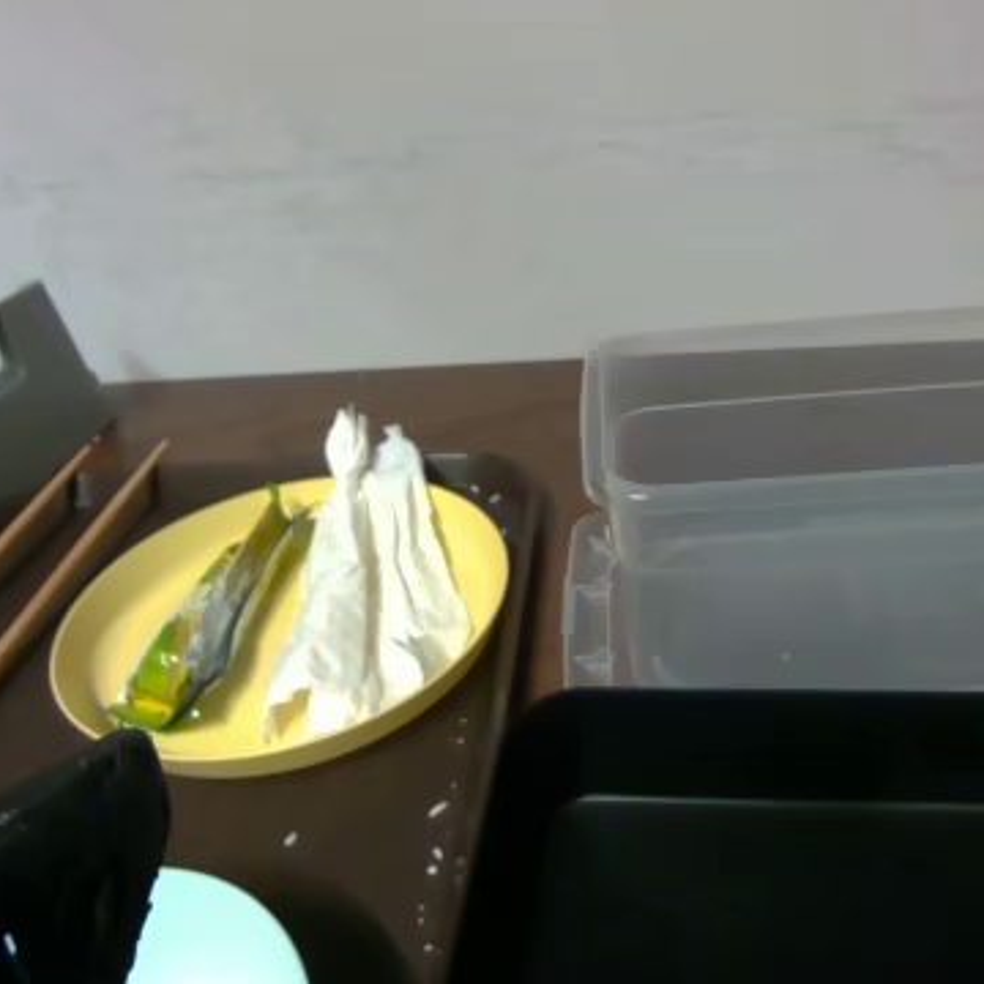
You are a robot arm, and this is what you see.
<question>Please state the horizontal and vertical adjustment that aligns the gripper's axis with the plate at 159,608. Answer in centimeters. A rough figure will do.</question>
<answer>Left by 19 centimeters / down by 14 centimeters</answer>
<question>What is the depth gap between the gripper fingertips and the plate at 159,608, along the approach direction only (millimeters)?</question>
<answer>~256 millimeters</answer>
